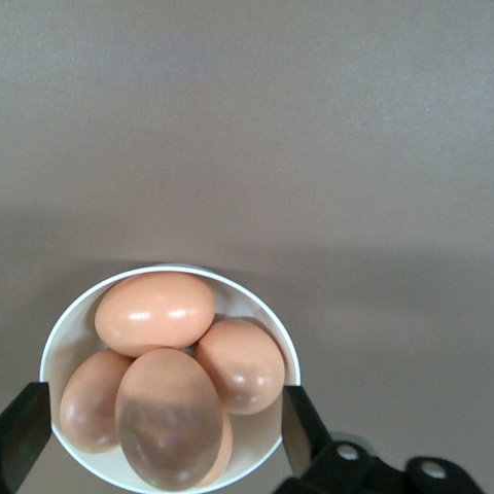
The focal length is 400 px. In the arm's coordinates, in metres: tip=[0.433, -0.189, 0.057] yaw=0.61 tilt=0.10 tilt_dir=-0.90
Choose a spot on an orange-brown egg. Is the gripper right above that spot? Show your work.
Orange-brown egg: at (150, 311)
Where the gripper would land: (169, 393)
Offset right in the picture: about -0.009 m
Offset up in the picture: about 0.025 m
Picture right, in the arm's axes = (cos(yaw), sin(yaw)) = (cos(0.61), sin(0.61)) = (0.820, 0.573)
Picture up, in the arm's axes = (-sin(yaw), cos(yaw)) = (-0.573, 0.820)
Move = offset right * picture right + offset up * picture up = -0.009 * (0.820, 0.573) + 0.025 * (-0.573, 0.820) = (-0.022, 0.015) m
New position = tip + move = (0.433, -0.189) + (-0.022, 0.015) = (0.411, -0.174) m
Distance to move = sqrt((-0.022)^2 + 0.015^2) = 0.027 m
Lined up (within 0.02 m)? 0.027 >= 0.02, so no
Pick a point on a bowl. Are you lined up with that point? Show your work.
Bowl: at (73, 340)
Where the gripper would land: (169, 393)
Offset right in the picture: about -0.050 m
Offset up in the picture: about 0.007 m
Picture right, in the arm's axes = (cos(yaw), sin(yaw)) = (cos(0.61), sin(0.61)) = (0.820, 0.573)
Picture up, in the arm's axes = (-sin(yaw), cos(yaw)) = (-0.573, 0.820)
Move = offset right * picture right + offset up * picture up = -0.050 * (0.820, 0.573) + 0.007 * (-0.573, 0.820) = (-0.045, -0.023) m
New position = tip + move = (0.433, -0.189) + (-0.045, -0.023) = (0.388, -0.212) m
Distance to move = sqrt((-0.045)^2 + (-0.023)^2) = 0.051 m
Lined up (within 0.02 m)? 0.051 >= 0.02, so no
